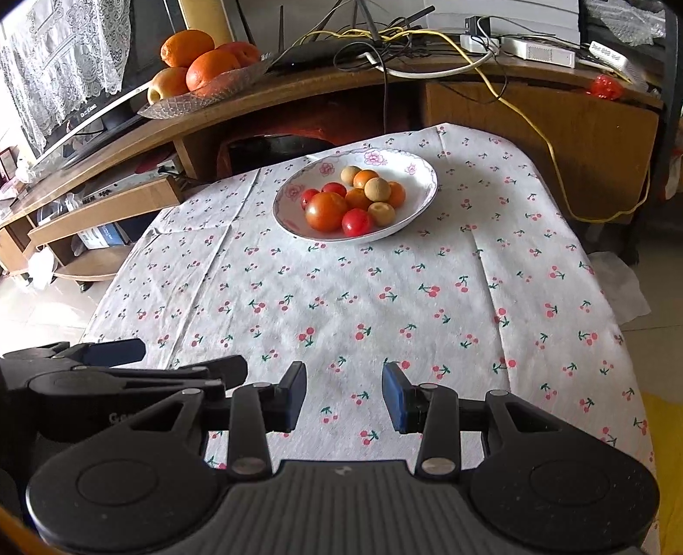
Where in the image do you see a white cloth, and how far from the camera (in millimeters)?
[340,298], 274 millimeters

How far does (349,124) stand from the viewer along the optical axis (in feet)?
1.606

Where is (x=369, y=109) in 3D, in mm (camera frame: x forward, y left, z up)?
(526, -51, 304)

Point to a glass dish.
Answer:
(201, 96)

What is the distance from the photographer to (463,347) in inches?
8.54

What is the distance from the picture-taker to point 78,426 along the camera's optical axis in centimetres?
8.3

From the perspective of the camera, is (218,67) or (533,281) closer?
(533,281)

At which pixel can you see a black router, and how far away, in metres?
[323,53], 0.437 metres

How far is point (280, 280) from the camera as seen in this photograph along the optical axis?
1.006 ft

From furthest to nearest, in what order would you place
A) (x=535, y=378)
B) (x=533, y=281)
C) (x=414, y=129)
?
(x=414, y=129) → (x=533, y=281) → (x=535, y=378)

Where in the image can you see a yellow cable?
(552, 154)

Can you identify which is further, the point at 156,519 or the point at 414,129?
the point at 414,129

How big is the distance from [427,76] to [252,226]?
0.293 meters

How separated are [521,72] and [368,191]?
0.307m

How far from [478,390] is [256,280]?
22.5cm

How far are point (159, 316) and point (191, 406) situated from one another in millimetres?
280

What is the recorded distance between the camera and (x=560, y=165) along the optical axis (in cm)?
39.4

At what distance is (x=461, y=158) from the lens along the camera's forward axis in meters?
0.377

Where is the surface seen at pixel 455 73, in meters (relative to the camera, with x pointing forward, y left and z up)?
(0.337, -0.145, 0.265)

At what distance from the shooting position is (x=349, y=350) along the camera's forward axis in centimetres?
23.7

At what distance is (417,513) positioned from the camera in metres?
0.042

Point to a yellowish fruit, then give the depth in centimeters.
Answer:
[170, 83], 36.9 centimeters
